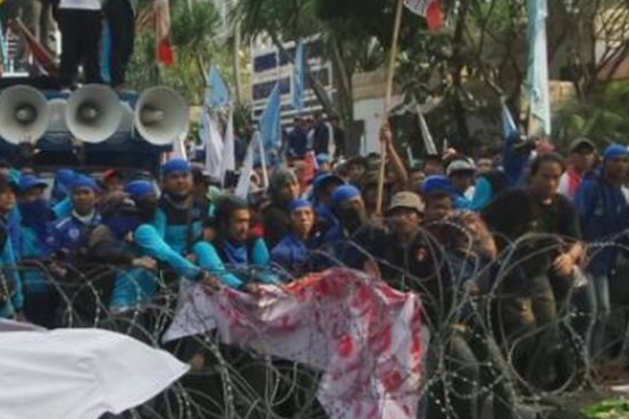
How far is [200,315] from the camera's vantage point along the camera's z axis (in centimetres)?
835

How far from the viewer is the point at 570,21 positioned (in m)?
27.8

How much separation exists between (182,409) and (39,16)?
723cm

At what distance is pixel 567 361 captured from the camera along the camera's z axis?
9.72 m

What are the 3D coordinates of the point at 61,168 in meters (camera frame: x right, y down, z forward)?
(-2.25, -0.36, 12.52)

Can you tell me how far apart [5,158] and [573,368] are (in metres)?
6.03

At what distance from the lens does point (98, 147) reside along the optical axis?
1262 centimetres

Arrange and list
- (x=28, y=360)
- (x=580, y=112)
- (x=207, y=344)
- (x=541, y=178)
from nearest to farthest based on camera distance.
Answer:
(x=28, y=360)
(x=207, y=344)
(x=541, y=178)
(x=580, y=112)

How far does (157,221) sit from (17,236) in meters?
1.12

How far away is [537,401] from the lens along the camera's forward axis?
8.61 m

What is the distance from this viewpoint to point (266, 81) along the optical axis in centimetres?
6011

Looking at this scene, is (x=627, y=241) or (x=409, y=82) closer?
(x=627, y=241)

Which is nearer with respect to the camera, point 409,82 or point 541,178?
point 541,178

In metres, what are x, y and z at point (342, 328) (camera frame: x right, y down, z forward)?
(0.16, 0.70, 8.38)

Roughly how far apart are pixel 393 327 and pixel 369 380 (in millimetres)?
342

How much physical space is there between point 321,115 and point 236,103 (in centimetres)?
387

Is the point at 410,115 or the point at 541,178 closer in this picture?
the point at 541,178

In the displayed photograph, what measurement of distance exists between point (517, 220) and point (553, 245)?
0.54 m

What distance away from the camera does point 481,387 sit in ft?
28.4

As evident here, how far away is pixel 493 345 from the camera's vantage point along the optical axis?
7803 mm

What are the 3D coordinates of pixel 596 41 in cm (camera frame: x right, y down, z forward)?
(571, -341, 2913)

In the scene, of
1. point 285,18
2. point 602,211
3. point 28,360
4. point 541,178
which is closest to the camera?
point 28,360

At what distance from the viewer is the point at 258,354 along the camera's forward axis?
853cm
